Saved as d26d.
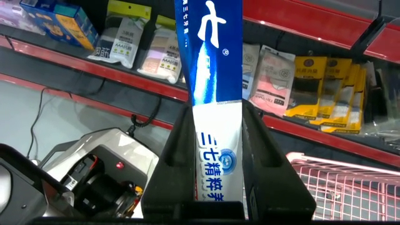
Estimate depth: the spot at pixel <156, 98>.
107.9 centimetres
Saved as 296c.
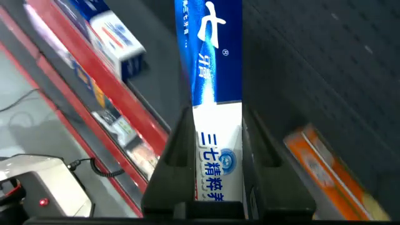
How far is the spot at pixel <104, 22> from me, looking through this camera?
27.0 centimetres
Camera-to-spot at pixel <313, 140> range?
33.0 centimetres
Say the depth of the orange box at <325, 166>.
32.2 centimetres
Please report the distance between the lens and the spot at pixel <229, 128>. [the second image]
10.5 centimetres
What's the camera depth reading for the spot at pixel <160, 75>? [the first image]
65.8 centimetres
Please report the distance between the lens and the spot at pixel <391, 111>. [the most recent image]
37.4 centimetres
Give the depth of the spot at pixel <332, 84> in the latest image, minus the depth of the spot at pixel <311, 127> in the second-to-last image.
-20.1 centimetres
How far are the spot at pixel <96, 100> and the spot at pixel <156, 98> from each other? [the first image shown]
32.2 centimetres
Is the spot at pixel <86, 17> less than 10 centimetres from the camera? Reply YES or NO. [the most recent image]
NO
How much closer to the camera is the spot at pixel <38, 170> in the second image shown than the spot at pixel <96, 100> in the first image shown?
26.7 centimetres
